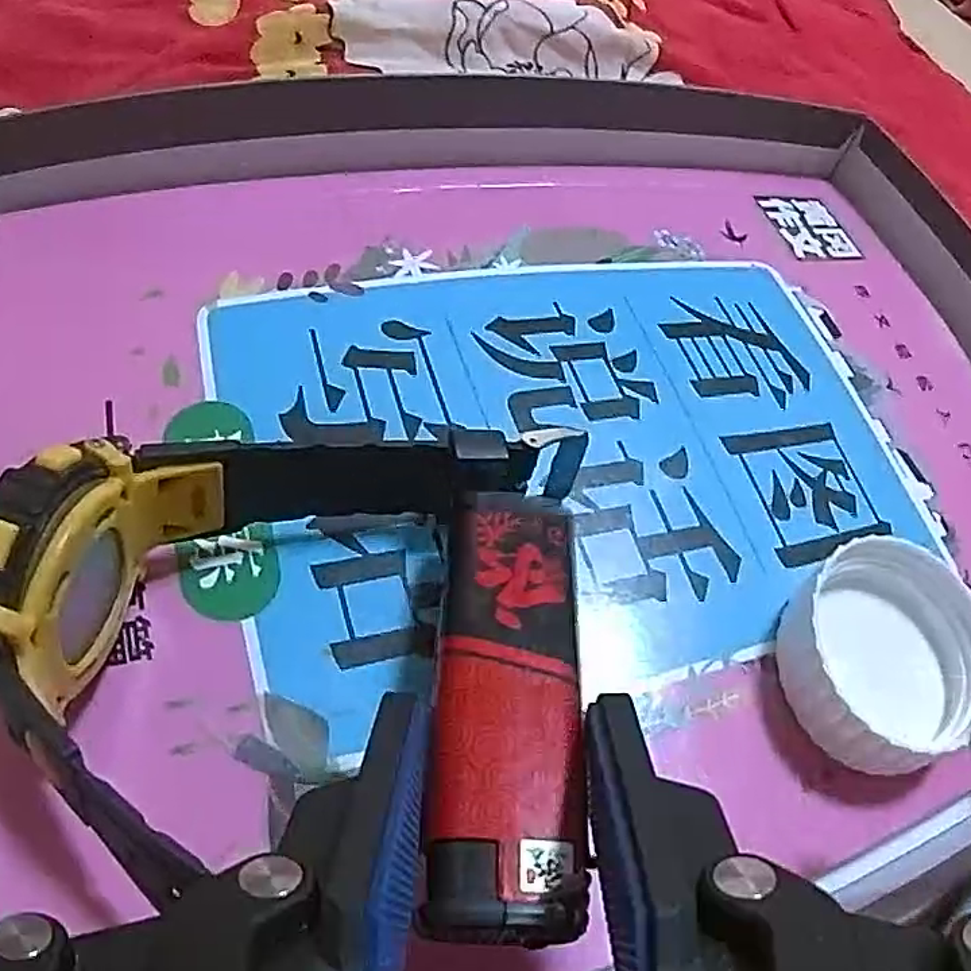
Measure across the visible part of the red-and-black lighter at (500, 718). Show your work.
Actual size: about 2.1 cm
Edge pixels: (435, 715), (582, 722)
Size in pixels = sqrt((582 - 435)^2 + (722 - 715)^2) = 147 px
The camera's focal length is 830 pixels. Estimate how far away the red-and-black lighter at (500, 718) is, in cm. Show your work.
Distance from the camera = focal length * actual size / size in pixels = 830 * 2.1 / 147 = 11.9 cm
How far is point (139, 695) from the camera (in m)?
0.13
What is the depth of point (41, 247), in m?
0.18
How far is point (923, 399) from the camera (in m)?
0.22
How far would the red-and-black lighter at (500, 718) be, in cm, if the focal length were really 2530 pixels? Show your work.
Distance from the camera = focal length * actual size / size in pixels = 2530 * 2.1 / 147 = 36.1 cm
